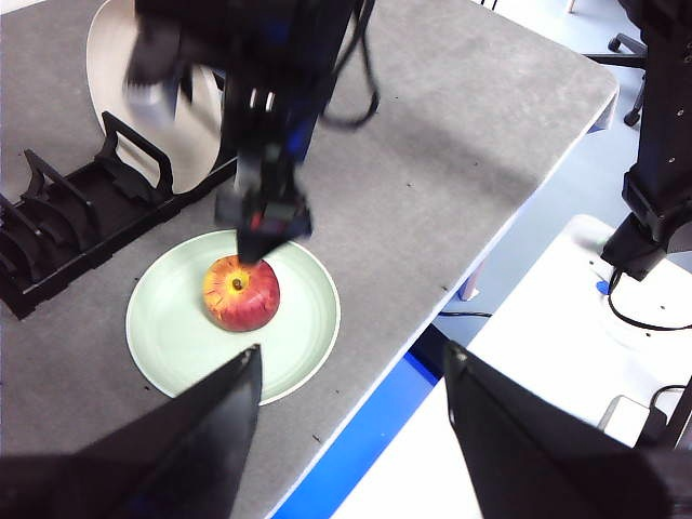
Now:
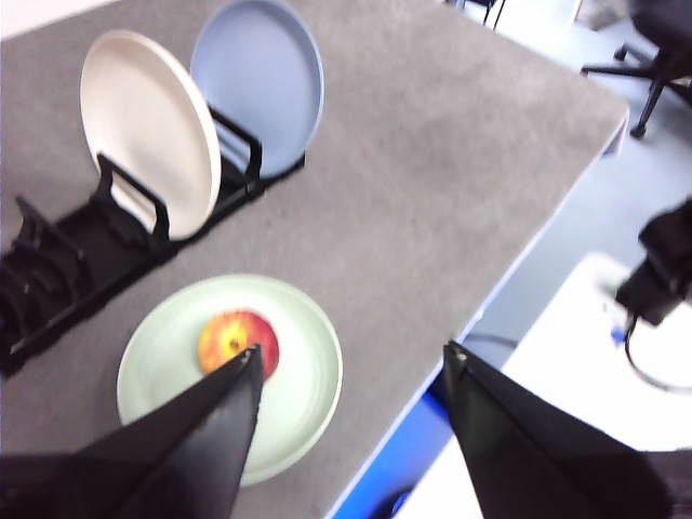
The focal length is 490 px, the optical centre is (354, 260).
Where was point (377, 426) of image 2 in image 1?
[374, 366]
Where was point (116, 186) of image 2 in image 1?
[120, 147]
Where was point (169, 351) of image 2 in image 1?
[174, 297]
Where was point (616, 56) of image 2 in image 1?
[611, 47]
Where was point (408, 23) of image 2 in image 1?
[403, 1]
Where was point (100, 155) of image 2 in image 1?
[105, 113]
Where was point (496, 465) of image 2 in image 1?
on the gripper
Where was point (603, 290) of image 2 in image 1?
[589, 248]
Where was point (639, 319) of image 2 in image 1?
[623, 275]
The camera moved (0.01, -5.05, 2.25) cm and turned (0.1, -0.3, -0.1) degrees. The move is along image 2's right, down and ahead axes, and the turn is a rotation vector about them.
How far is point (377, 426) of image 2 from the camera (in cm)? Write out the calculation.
Same point in image 1: (374, 366)
Lens distortion: small
Without the rotation = (374, 366) rotated by (-0.1, 0.3, 0.1) degrees = (376, 367)
Parallax in y = 367 - 426 = -59 px
Pixels from centre = 367 - 260 = 107 px
Depth = (focal length * move down - pixels from centre * move ahead) / parallax = (490 * (-5.05) - 107 * 2.25) / (-59) = (-2474.5 - 240.75) / (-59) = -2715.25 / (-59) = 46.0 cm
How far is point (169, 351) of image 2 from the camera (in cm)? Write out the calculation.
Same point in image 1: (174, 297)
Lens distortion: small
Without the rotation = (174, 297) rotated by (-0.1, 0.3, 0.1) degrees = (177, 297)
Parallax in y = 297 - 351 = -54 px
Pixels from centre = 297 - 260 = 37 px
Depth = (focal length * move down - pixels from centre * move ahead) / parallax = (490 * (-5.05) - 37 * 2.25) / (-54) = (-2474.5 - 83.25) / (-54) = -2557.75 / (-54) = 47.4 cm
